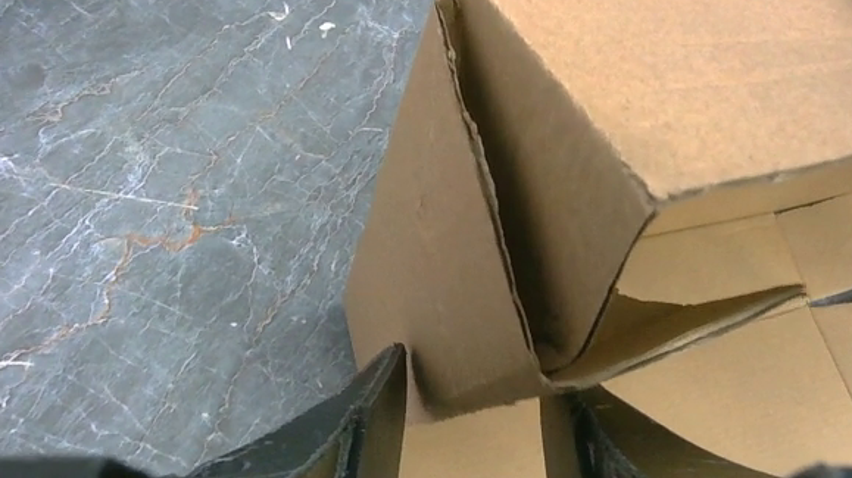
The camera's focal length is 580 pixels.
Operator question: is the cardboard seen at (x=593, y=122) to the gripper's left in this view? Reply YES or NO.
NO

